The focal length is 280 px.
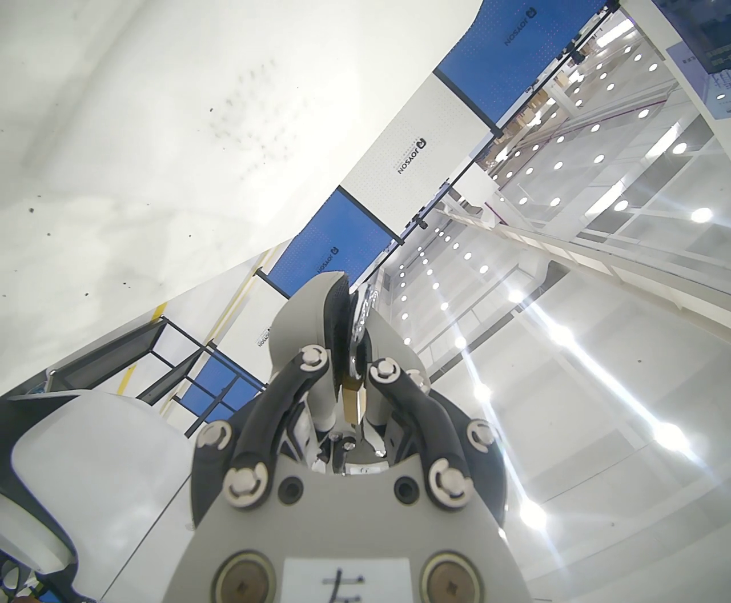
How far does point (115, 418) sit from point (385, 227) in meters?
3.106

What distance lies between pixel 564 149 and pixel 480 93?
8.559 metres

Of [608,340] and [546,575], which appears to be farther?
[608,340]

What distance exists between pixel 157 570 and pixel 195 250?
415 mm

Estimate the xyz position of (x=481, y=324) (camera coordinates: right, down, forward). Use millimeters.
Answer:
(4010, 703, 8592)

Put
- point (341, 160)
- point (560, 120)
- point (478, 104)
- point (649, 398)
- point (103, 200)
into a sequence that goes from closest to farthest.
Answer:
point (103, 200) → point (341, 160) → point (478, 104) → point (649, 398) → point (560, 120)

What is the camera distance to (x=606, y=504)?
5.024 metres

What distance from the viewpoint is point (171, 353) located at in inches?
119.28

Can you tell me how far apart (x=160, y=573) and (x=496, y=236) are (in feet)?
35.093

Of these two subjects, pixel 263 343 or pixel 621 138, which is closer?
pixel 263 343

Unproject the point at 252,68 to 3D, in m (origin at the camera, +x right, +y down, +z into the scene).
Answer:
(-0.062, -0.140, 0.156)

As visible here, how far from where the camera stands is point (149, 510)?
1.111 ft

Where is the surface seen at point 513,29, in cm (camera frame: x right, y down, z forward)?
(146.6, -252.3, 229.8)

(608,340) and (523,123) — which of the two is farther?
(523,123)

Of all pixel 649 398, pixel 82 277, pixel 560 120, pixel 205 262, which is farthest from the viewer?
pixel 560 120

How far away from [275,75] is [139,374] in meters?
3.502

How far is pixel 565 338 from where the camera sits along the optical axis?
282.25 inches

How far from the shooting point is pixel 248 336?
434.4 centimetres

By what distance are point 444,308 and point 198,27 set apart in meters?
10.063

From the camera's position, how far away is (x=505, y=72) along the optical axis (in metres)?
2.452

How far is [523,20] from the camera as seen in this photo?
2252mm

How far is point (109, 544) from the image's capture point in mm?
299

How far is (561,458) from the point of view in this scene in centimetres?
603.9
